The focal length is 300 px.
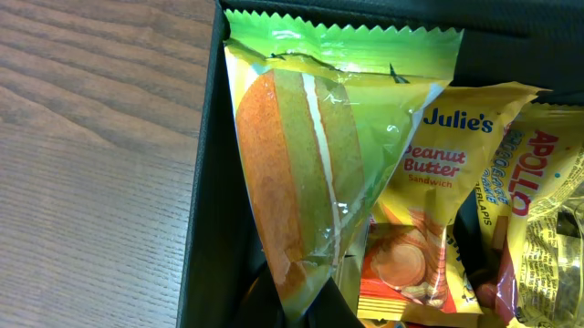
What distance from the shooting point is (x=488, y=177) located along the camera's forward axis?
0.118 m

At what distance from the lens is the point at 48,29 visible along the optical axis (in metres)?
0.170

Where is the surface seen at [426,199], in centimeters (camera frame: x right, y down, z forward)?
(5.0, 1.3, 11.2)

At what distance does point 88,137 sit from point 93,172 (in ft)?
0.070

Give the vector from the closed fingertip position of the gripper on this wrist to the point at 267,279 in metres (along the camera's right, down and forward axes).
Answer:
(-0.006, -0.005, -0.023)

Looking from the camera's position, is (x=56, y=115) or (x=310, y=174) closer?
(x=310, y=174)

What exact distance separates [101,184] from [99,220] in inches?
0.90

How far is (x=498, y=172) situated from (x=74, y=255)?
23.6cm

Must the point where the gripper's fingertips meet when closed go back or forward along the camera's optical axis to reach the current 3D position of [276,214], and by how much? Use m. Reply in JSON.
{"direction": "back", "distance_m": 0.029}

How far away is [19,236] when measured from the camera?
188 millimetres

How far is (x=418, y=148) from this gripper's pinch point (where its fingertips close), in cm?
6.2

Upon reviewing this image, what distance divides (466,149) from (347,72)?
0.060 m

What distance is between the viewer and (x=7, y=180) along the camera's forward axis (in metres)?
0.185

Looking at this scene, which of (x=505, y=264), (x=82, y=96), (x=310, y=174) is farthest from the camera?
(x=82, y=96)

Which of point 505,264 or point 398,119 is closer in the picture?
point 398,119

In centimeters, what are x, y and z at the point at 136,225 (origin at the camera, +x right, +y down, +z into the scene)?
(-9.4, 3.6, 17.6)

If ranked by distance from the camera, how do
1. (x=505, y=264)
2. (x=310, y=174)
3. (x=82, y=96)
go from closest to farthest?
1. (x=310, y=174)
2. (x=505, y=264)
3. (x=82, y=96)

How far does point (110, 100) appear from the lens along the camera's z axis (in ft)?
0.557

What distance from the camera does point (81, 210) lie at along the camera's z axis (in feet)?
0.590

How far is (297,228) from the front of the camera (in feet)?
0.216

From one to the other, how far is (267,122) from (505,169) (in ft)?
0.342

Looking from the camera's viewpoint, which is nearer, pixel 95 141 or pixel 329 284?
pixel 329 284

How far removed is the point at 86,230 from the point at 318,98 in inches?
7.27

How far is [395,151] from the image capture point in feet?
0.228

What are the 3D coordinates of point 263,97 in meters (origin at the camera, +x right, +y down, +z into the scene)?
(-0.007, -0.015, 0.066)

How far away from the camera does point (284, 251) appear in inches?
2.62

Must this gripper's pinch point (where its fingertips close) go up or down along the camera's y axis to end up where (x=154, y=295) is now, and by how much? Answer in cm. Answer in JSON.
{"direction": "down", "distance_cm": 4.6}
